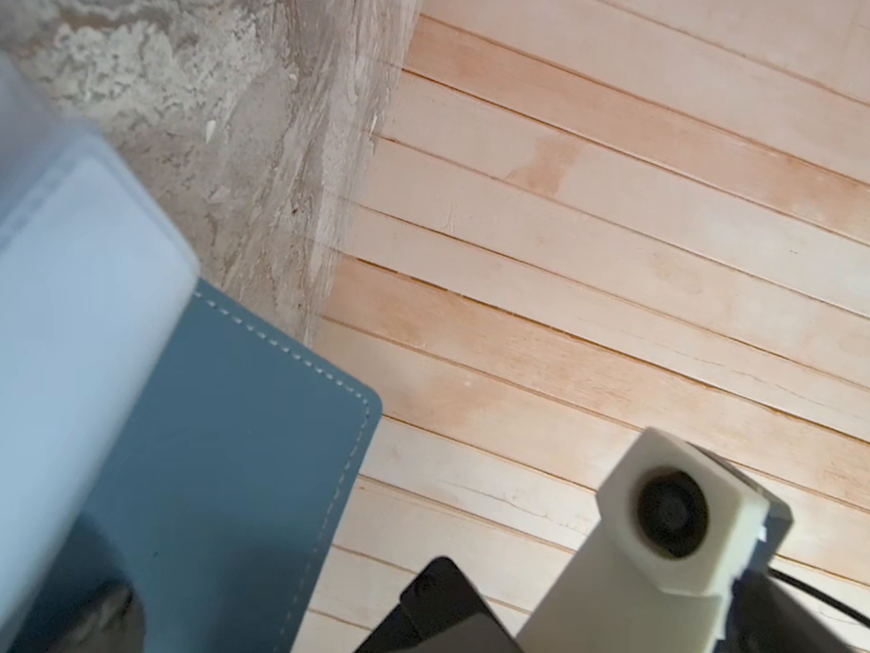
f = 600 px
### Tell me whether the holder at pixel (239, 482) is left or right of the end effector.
Left

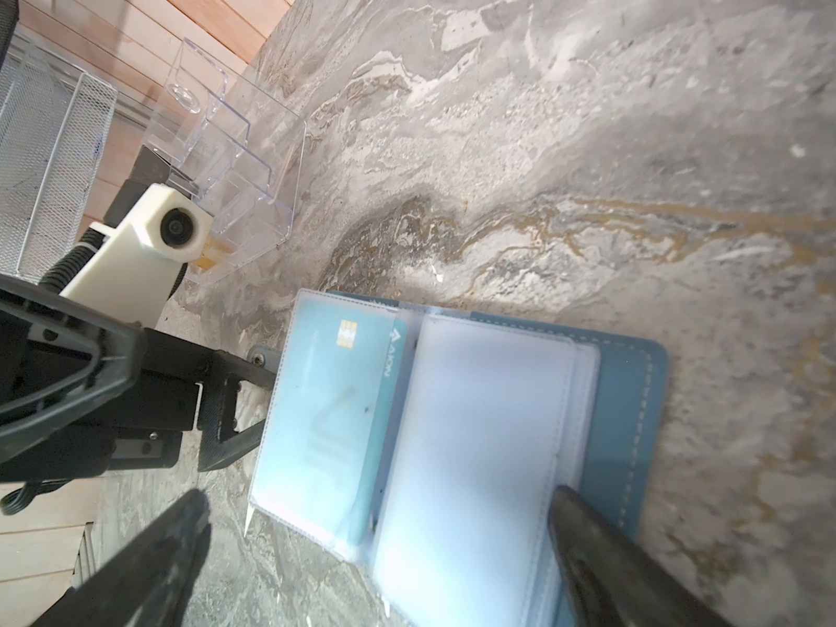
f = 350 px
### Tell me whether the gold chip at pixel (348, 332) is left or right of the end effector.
Left

